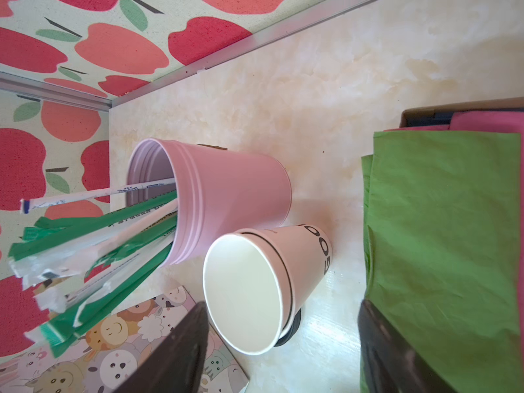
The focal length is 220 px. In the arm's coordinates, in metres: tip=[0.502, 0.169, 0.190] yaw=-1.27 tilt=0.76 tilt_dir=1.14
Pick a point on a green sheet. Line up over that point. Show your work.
Green sheet: pixel (441, 180)
Where the gripper would land: (372, 238)
Offset right in the image ≈ 0.059 m
Offset up in the image ≈ 0.056 m
Image right, in the arm's axes = (cos(yaw), sin(yaw)) = (cos(-1.27), sin(-1.27)) = (0.296, -0.955)
Image up, in the arm's axes = (-sin(yaw), cos(yaw)) = (0.955, 0.296)
Move = offset right × image right + offset up × image up = 0.059 × (0.296, -0.955) + 0.056 × (0.955, 0.296) = (0.071, -0.040) m
Target = tip + move = (0.502, 0.169) + (0.071, -0.040) = (0.573, 0.129) m
Distance to move = √(0.071² + (-0.040)²) = 0.081 m
Already lined up (within 0.02 m)? 0.081 ≥ 0.02, so no
